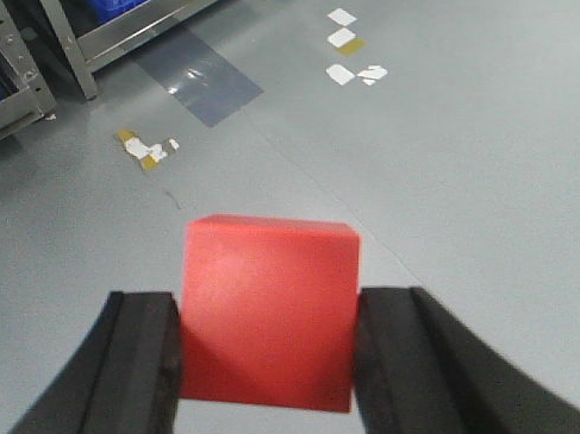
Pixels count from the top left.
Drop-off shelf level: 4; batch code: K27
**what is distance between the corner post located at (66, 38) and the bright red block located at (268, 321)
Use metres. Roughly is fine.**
1.3m

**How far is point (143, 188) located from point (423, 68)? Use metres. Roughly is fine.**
0.8m

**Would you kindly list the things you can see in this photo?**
A red block, two dark gripper fingers, a grey floor, white and yellow-brown tape pieces, a dark grey rectangular patch, and part of a metal rack with something blue on it.

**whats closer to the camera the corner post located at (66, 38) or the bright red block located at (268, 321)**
the bright red block

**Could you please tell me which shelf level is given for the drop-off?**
The drop-off shelf level is 4.

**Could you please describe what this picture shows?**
A red block is held between two dark gripper fingers above a smooth grey floor, with pieces of white and yellow-brown tape on the floor and part of a metal rack at the top left.

